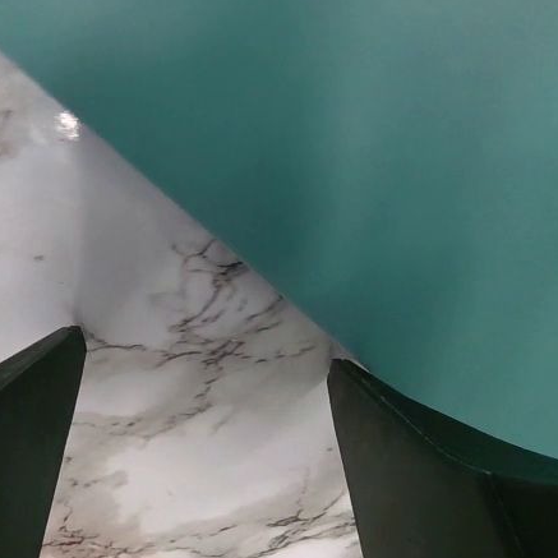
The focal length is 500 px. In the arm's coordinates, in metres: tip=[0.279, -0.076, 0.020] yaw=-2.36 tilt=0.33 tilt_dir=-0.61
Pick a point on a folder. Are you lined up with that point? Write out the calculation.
Folder: at (422, 161)
Spot straight below the gripper: (201, 355)
Error right in the picture ≈ 0.055 m
Error up in the picture ≈ 0.061 m
Picture right, in the arm's axes = (cos(yaw), sin(yaw)) = (cos(-2.36), sin(-2.36)) = (-0.710, -0.704)
Picture up, in the arm's axes = (-sin(yaw), cos(yaw)) = (0.704, -0.710)
Move = error right · picture right + error up · picture up = 0.055 · (-0.710, -0.704) + 0.061 · (0.704, -0.710) = (0.004, -0.082) m
New position = tip + move = (0.279, -0.076) + (0.004, -0.082) = (0.283, -0.158) m
Length of the move = √(0.004² + (-0.082)²) = 0.082 m
Lined up (within 0.02 m)? 0.082 ≥ 0.02, so no
